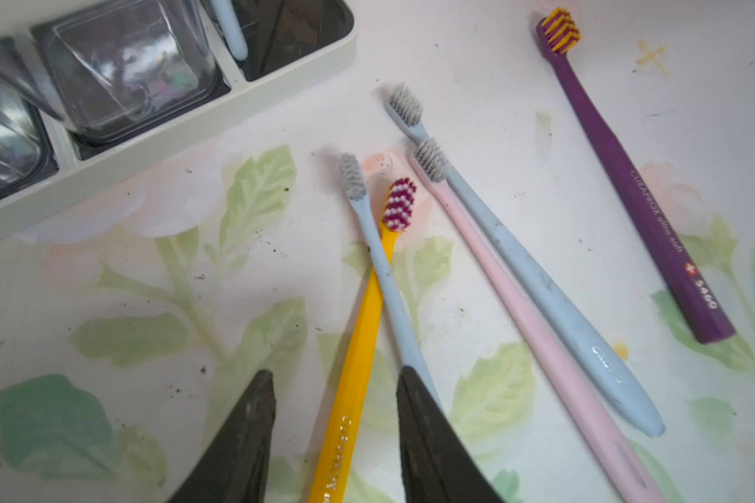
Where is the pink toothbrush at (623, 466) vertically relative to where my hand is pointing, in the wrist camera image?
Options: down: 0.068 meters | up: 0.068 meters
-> down: 0.068 meters
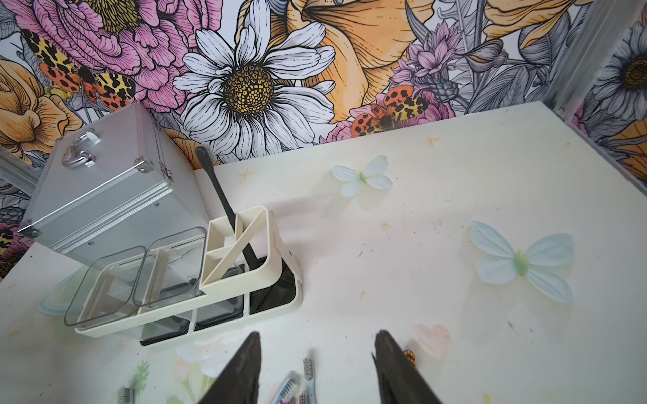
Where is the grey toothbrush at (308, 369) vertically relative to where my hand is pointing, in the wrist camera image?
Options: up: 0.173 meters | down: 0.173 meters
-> down: 0.173 meters
